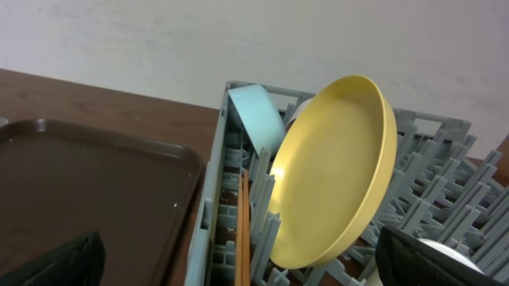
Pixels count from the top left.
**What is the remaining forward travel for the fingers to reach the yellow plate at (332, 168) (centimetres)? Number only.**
16.1

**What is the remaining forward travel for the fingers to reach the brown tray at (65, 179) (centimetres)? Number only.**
22.5

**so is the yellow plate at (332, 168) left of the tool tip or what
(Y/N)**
N

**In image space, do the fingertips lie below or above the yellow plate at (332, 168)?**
below

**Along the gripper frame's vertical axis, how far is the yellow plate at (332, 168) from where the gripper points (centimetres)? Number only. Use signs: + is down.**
5.2

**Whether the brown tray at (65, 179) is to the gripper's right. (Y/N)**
N

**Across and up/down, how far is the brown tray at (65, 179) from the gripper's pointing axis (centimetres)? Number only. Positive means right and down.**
-21.3, 10.3

